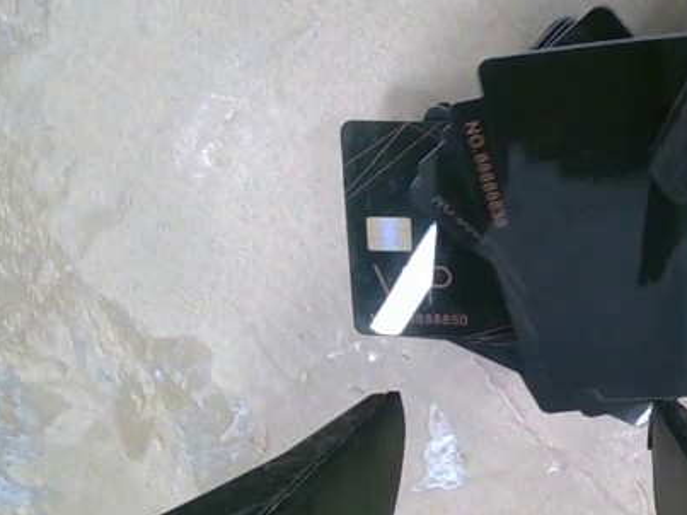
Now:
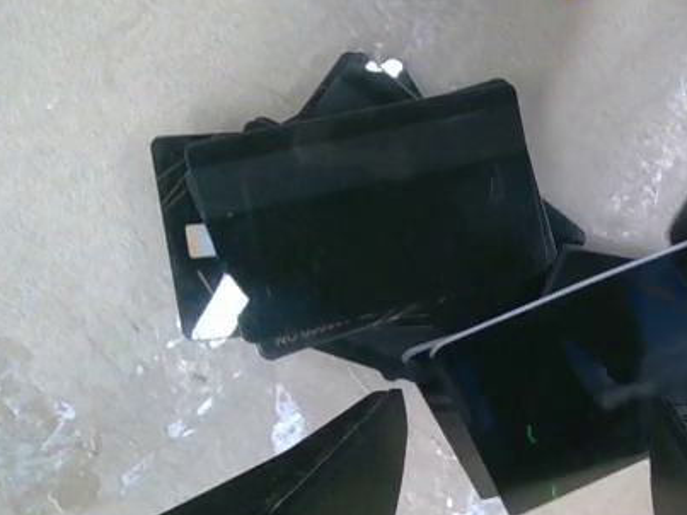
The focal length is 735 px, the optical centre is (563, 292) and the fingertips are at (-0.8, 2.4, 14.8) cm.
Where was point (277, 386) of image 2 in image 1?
[431, 405]
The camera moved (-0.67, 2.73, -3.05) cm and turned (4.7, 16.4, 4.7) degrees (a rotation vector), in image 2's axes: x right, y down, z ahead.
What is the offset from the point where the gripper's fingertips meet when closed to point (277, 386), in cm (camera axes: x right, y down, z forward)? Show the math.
Same point in image 1: (431, 405)
Lens distortion: small
Corrected for the turn = (431, 405) rotated by (-4.7, -16.4, -4.7) degrees = (205, 504)
Disparity in y = 504 - 386 = 118 px
Pixels from centre = 504 - 292 = 212 px
Depth = (focal length * move down - pixels from centre * move ahead) / disparity = (735 * 2.73 - 212 * (-3.05)) / 118 = (2006.55 - (-646.6)) / 118 = 2653.15 / 118 = 22.5 cm
Right of the camera = (x - centre x) * depth / focal length = (277 - 563) * 22.5 / 735 = -8.8 cm
Down from the camera = (y - centre y) * depth / focal length = (386 - 292) * 22.5 / 735 = 2.9 cm
From the fingertips = (right, down, depth) - fingertips = (-8.8, 2.9, 22.5) - (-0.8, 2.4, 14.8) = (-8.0, 0.5, 7.7) cm
Between the fingers? no
